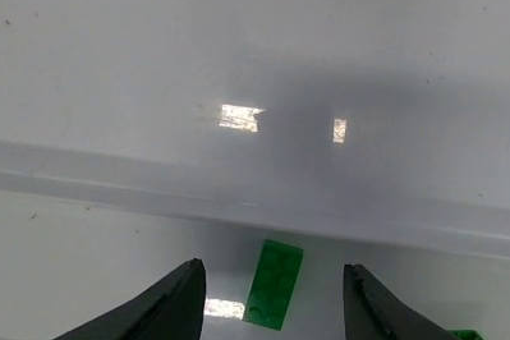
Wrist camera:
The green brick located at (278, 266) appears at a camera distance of 193 mm.
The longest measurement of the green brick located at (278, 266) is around 33 mm.
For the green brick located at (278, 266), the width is 16 mm.
